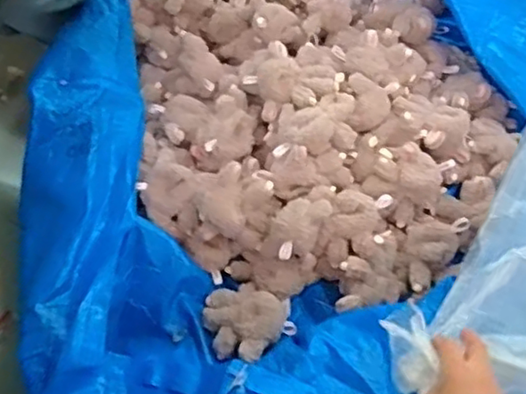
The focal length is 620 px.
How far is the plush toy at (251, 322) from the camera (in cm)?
88.6
